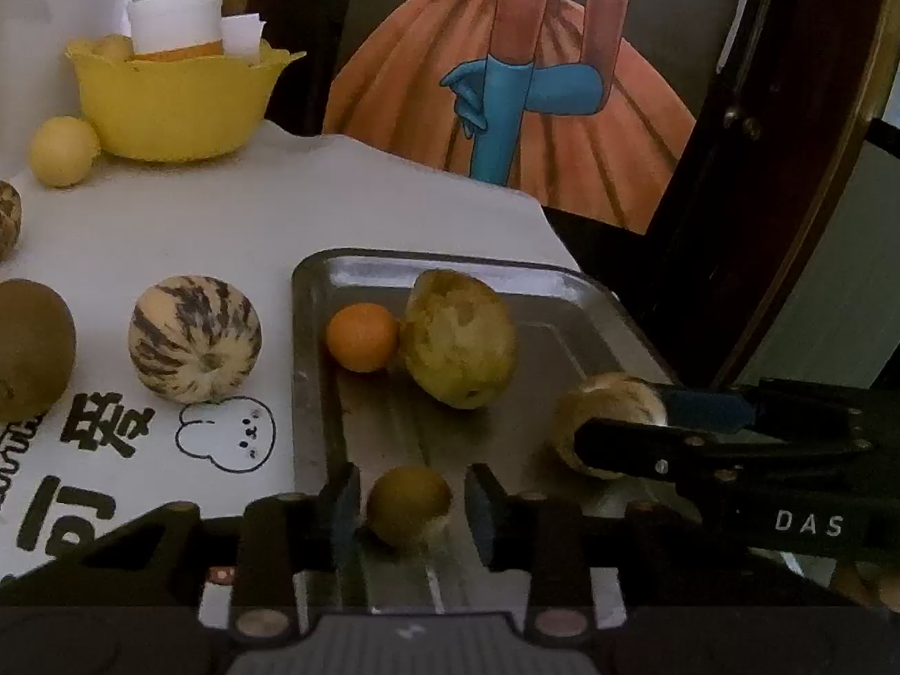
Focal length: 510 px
For the large yellow-green fruit at x=460, y=349 and the kiwi to be equally far from the camera by moving only the kiwi, should the kiwi go away from the camera or toward the camera?

away from the camera

Which side, left or right, should the arm veer to avoid clipping the striped pale melon?

left

To stop the kiwi from being pushed sideways into the large yellow-green fruit at x=460, y=349, which side of the kiwi should a stopper go on, left or right, as the camera sees it?

right

Tapping the lemon on its left edge sends it which way, toward the centre or away from the centre of the image?

toward the centre

Suppose you skip the striped pale melon except when it is farther from the camera than the lemon. Do you skip the striped pale melon?

yes

If this photo were turned upside down, would the kiwi show up to the left or right of the large yellow-green fruit at x=460, y=349?

right

